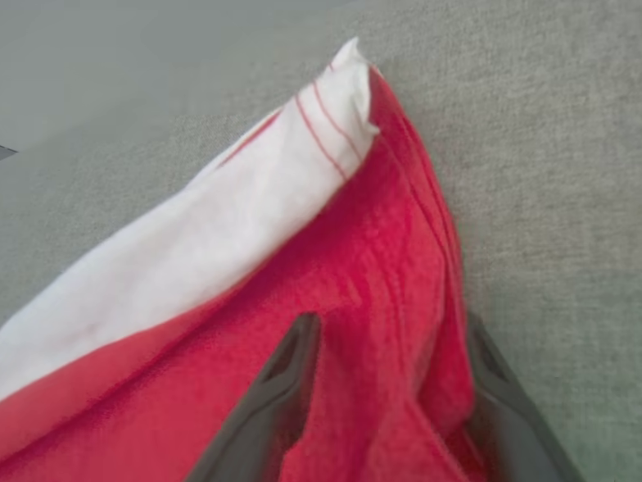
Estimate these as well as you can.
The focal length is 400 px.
Query: How much is the distance from the point at <606, 19> to the point at <563, 234>? I need it in mm. Digits only.
Result: 60
Query: Determine the distance from the point at <42, 412> to the point at <167, 27>. I need it in mm. Digits only.
Result: 558
Query: How much larger is the depth of the point at <167, 27> than that of the point at <606, 19>? I need it in mm. Digits only.
Result: 477
Query: Is the point at <516, 153> out past 200 mm from the camera?
Result: no
Query: closer one? the point at <42, 412> / the point at <563, 234>
Result: point at <563, 234>
Query: camera to the point at <79, 379> distance pls
I need it in mm. Digits only.
Result: 132
Query: For this image, determine the depth of the point at <43, 230>. I need it in mm. Digits only.
Result: 239
